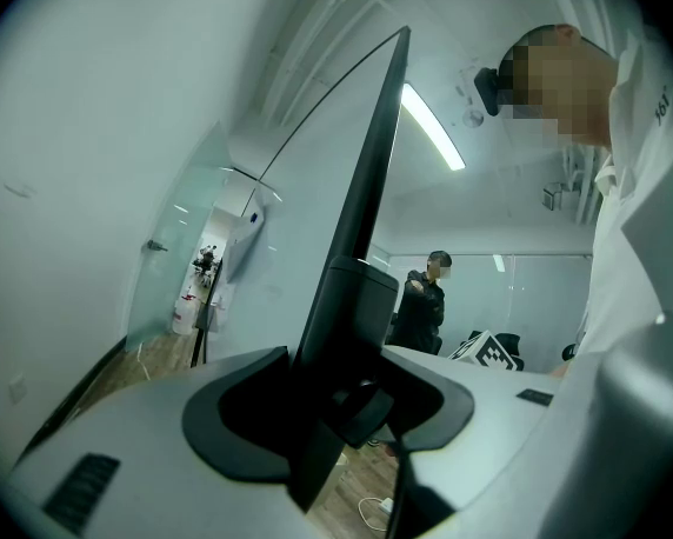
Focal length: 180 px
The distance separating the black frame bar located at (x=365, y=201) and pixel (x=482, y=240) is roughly 3.21 metres.
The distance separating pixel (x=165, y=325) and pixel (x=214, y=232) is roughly 2.61 metres.
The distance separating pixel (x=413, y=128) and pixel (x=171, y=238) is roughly 3.23 metres.
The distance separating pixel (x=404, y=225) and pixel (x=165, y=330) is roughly 4.44 metres.
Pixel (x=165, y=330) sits 1.52 metres from the camera.
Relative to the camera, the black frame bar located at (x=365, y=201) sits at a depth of 0.11 metres.
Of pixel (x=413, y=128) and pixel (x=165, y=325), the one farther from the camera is pixel (x=413, y=128).
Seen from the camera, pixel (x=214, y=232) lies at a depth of 3.49 metres.
